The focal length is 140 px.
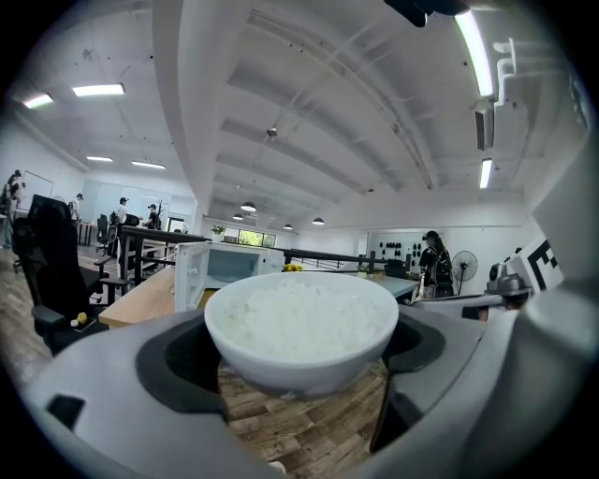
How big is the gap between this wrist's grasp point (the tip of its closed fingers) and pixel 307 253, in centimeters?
156.8

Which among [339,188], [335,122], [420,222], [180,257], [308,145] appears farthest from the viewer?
[339,188]

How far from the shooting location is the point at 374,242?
6.634 metres

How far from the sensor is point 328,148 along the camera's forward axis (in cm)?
325.2

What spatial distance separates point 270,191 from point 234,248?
5365 millimetres

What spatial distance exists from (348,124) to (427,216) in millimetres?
3858

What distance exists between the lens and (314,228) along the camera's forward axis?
22.309 feet

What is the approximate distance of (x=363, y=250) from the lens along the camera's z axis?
639.1 centimetres

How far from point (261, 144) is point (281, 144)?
0.518 metres

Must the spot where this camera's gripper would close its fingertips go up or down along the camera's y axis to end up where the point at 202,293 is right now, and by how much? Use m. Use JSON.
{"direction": "down", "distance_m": 0.196}

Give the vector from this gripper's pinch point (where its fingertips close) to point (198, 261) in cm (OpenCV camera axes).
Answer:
(-41.7, 3.5, 38.9)

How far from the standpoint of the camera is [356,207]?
5.676 metres

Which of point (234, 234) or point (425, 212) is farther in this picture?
point (234, 234)

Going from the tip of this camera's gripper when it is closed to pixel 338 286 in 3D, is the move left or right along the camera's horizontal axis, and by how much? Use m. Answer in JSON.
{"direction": "right", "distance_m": 0.020}

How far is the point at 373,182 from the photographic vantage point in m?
4.499

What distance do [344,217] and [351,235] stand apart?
2.956 ft

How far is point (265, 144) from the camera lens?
3199 millimetres

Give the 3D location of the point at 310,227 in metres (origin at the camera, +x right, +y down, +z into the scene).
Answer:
(0.494, -0.587, 6.846)

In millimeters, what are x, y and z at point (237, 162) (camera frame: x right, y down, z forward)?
(-1999, -2474, 3964)

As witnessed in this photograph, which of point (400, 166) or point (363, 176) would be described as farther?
point (363, 176)

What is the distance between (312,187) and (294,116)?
3182mm

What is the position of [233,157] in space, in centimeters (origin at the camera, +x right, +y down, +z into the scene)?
(-205.0, -253.9, 377.3)

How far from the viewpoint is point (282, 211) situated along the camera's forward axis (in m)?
6.663

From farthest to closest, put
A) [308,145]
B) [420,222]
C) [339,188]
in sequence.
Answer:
1. [339,188]
2. [420,222]
3. [308,145]

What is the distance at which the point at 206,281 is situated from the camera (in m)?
0.653

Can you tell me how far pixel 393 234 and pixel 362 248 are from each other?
1.654 m

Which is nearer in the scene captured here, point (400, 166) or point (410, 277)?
point (410, 277)
